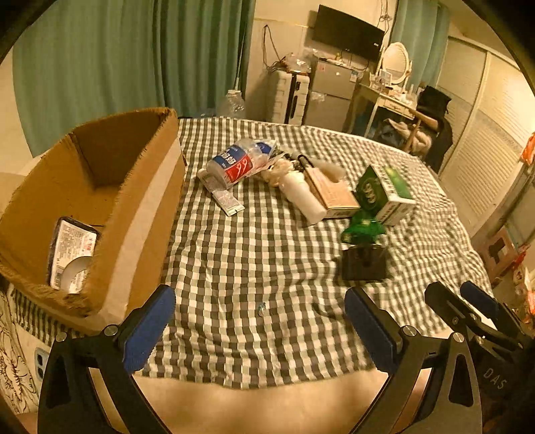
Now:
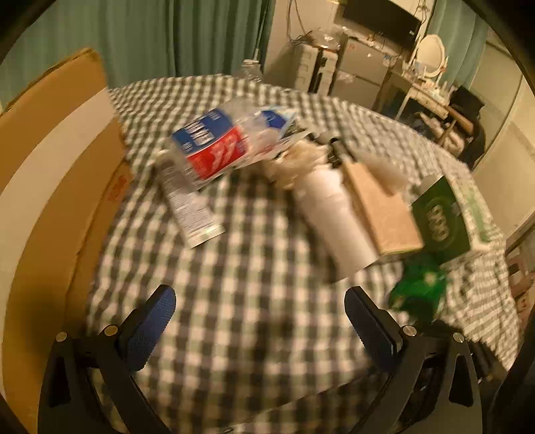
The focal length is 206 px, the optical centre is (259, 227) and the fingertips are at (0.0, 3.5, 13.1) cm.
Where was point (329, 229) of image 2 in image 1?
[300, 202]
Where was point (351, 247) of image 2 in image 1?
[310, 207]
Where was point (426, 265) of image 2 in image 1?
[363, 216]
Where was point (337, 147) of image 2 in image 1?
[302, 160]
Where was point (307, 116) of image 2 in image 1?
[284, 142]
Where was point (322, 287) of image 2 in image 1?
[299, 229]
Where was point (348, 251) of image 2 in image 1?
[311, 211]
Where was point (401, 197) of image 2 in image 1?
[346, 183]
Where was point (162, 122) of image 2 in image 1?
[193, 151]
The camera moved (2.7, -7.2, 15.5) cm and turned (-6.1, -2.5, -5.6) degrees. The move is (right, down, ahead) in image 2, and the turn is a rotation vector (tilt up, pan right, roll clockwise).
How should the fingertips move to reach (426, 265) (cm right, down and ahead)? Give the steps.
Match in image 1: (363, 216)
Lens distortion: too large to triangulate
Depth by eye ≈ 15.4 cm
Right of the camera ≈ 16.8 cm
Down from the camera ≈ 3.8 cm
From the fingertips = (right, down, depth) − fingertips = (16.8, 3.8, 15.4) − (0.0, 3.5, 13.1) = (16.8, 0.3, 2.3) cm
Between the fingers? no
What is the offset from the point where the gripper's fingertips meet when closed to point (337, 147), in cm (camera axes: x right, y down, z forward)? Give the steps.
Match in image 1: (302, 160)
Lens distortion: too large to triangulate
Depth by eye ≈ 21.4 cm
Right of the camera ≈ 9.1 cm
Down from the camera ≈ -9.3 cm
From the fingertips = (right, down, depth) − fingertips = (9.1, -9.3, 21.4) − (0.0, 3.5, 13.1) = (9.1, -12.8, 8.3) cm
Between the fingers? no
